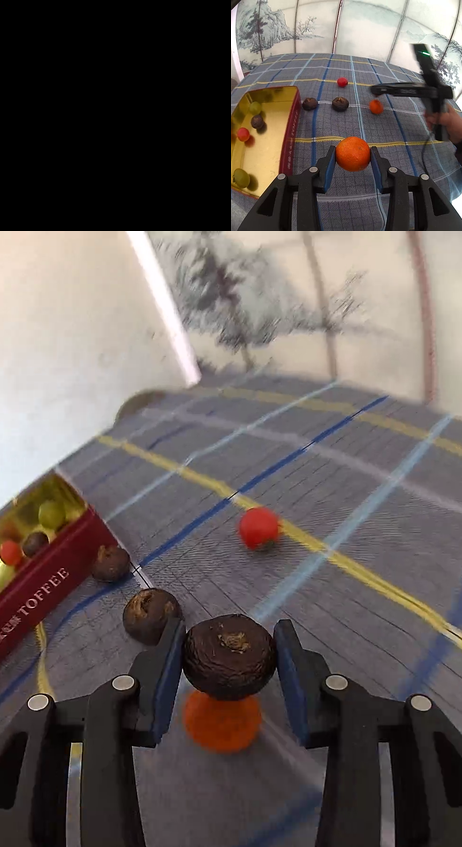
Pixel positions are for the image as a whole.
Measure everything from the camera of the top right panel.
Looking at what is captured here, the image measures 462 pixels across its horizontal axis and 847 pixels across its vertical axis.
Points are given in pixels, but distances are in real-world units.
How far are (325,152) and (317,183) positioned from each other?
13.0cm

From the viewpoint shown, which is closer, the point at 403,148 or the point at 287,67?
the point at 403,148

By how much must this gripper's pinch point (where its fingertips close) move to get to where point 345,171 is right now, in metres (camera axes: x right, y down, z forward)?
(-0.010, 0.055, 0.042)

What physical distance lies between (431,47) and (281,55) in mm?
1204

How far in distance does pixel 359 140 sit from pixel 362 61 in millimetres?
514

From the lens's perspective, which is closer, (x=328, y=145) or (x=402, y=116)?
(x=328, y=145)

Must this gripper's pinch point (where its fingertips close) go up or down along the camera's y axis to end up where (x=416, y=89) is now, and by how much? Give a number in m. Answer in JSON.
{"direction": "up", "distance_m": 0.083}

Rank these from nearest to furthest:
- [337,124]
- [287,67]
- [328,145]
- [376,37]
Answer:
[328,145] < [337,124] < [287,67] < [376,37]

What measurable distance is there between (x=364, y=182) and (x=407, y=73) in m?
0.63

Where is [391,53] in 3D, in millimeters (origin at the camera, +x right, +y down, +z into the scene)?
(391, -561, 810)

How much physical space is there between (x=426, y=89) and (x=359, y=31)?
843 millimetres

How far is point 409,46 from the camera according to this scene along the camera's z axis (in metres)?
0.70

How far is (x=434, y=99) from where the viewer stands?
13.8 cm

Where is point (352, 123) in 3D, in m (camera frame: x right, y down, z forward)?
(0.013, 0.018, 0.244)

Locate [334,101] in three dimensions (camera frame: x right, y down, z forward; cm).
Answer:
(-3.0, -3.3, 25.9)

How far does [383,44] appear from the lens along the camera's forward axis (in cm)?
76.2

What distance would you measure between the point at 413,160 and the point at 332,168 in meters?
0.20

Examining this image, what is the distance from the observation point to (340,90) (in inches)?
12.59

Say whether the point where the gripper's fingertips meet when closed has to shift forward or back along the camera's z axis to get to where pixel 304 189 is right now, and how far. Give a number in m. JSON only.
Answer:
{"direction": "back", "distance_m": 0.076}

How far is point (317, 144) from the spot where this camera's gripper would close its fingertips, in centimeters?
9.5

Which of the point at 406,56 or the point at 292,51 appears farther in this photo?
the point at 292,51

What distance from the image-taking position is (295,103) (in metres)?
0.21

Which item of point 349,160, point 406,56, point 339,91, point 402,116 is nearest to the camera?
point 349,160

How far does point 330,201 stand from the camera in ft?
0.43

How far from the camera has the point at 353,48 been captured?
2.649 feet

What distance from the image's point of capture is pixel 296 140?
196mm

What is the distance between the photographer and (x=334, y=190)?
14.7cm
